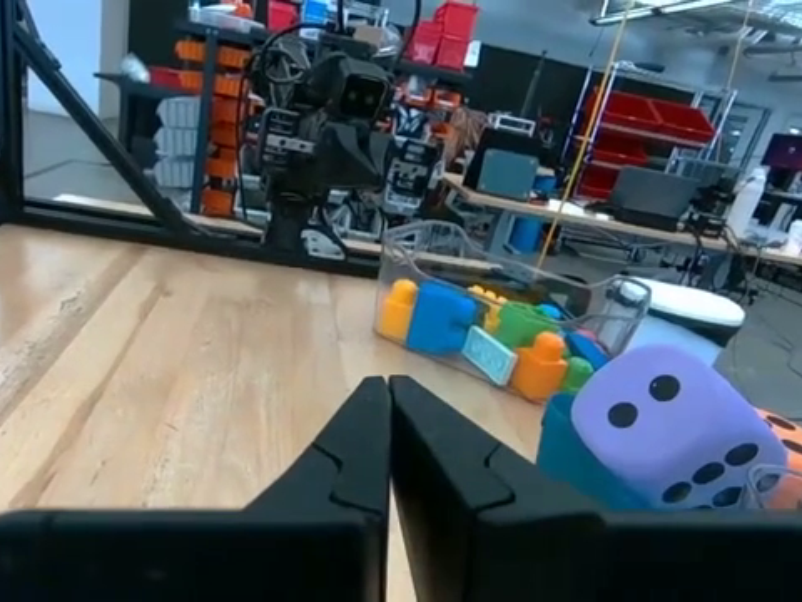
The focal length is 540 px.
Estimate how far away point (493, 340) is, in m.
0.526
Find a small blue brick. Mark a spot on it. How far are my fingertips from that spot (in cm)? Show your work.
Where the fingertips would meet: at (384, 394), depth ≈ 10.9 cm
Small blue brick: at (446, 308), depth ≈ 53.3 cm
Forward = object depth − fingertip depth = 53.3 − 10.9 = 42.4 cm
Right of the fingertips ≈ 10.3 cm
Down from the fingertips ≈ -1.3 cm
Total distance = √(forward² + right² + down²) = √(42.4² + 10.3² + (-1.3)²) = 43.7 cm
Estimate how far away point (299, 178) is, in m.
0.689
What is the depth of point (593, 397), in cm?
32.9
